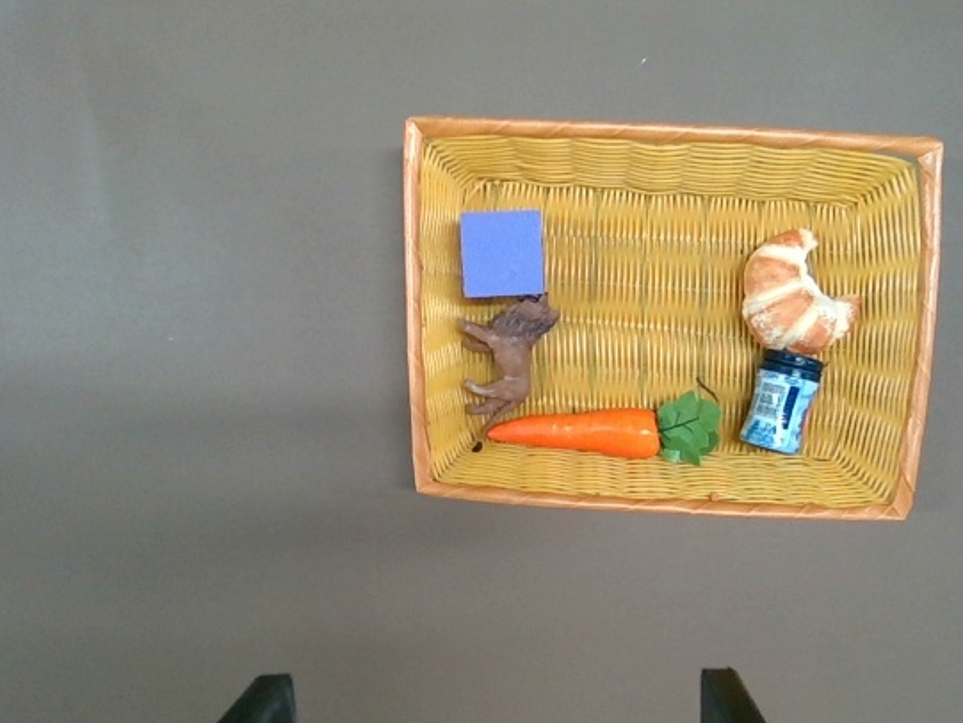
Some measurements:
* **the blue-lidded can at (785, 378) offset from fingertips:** right: 20.2 cm; up: 5.6 cm; forward: 38.4 cm
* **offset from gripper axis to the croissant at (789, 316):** right: 20.1 cm; up: 10.4 cm
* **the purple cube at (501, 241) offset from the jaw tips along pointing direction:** 36.3 cm
